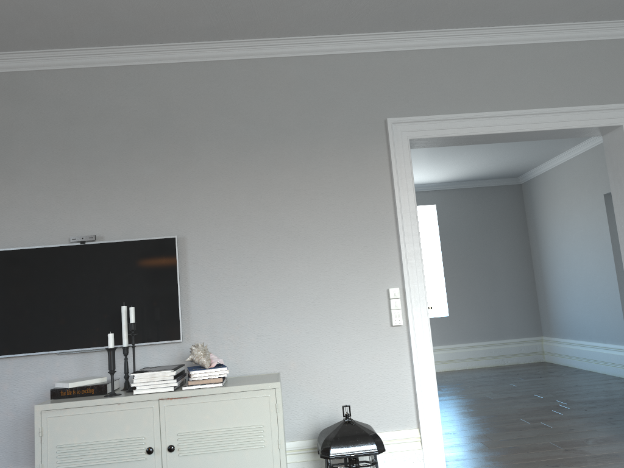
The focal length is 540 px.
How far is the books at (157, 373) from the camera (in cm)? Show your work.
Endpoints: (130, 375), (184, 370)
True size ≈ 27.8 cm
Apparent size = √((184 - 130)² + (375 - 370)²) = 54 px
Distance from the camera = focal length × true size / apparent size = 540 × 27.8 / 54 = 278.0 cm
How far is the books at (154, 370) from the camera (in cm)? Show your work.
Endpoints: (131, 373), (184, 369)
True size ≈ 27.0 cm
Apparent size = √((184 - 131)² + (373 - 369)²) = 53 px
Distance from the camera = focal length × true size / apparent size = 540 × 27.0 / 53 = 275.1 cm
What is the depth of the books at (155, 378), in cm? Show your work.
Endpoints: (131, 382), (185, 374)
True size ≈ 27.4 cm
Apparent size = √((185 - 131)² + (382 - 374)²) = 55 px
Distance from the camera = focal length × true size / apparent size = 540 × 27.4 / 55 = 269.0 cm
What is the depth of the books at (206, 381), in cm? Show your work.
Endpoints: (187, 382), (223, 380)
True size ≈ 18.3 cm
Apparent size = √((223 - 187)² + (382 - 380)²) = 36 px
Distance from the camera = focal length × true size / apparent size = 540 × 18.3 / 36 = 274.5 cm
